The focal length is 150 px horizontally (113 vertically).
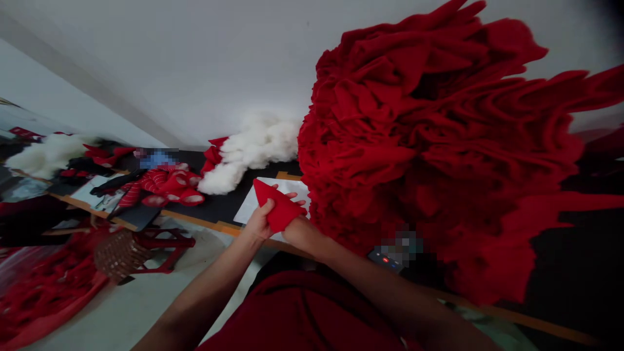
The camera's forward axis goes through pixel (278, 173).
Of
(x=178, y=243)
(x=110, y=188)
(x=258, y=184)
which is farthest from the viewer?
(x=178, y=243)

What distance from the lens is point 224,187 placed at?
2.086 ft

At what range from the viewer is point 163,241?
140.1cm

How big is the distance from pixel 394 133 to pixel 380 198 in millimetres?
176

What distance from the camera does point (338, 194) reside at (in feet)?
1.080

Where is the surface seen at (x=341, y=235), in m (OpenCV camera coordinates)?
(0.165, 0.214, 0.402)

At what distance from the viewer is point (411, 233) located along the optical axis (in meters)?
0.360

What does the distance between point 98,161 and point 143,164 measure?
45.3 cm

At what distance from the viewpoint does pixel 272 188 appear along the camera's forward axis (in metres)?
0.349

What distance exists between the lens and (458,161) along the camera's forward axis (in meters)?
0.208

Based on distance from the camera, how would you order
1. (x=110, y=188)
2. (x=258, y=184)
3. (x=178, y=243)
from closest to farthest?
(x=258, y=184) → (x=110, y=188) → (x=178, y=243)

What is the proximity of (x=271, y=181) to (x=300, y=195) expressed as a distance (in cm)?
14.2

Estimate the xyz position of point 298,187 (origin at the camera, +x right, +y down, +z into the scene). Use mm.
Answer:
(79, 72, 615)

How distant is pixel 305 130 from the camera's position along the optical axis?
1.186 feet

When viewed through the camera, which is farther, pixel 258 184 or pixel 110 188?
pixel 110 188

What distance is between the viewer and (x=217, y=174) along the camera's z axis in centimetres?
65.2

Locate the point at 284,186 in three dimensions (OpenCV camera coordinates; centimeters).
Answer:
(2.4, 6.8, 62.1)

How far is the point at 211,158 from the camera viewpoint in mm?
784

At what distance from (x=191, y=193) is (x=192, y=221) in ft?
0.519

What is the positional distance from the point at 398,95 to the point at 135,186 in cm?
107.8

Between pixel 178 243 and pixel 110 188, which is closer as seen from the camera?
pixel 110 188

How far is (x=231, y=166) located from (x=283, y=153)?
22.7 centimetres
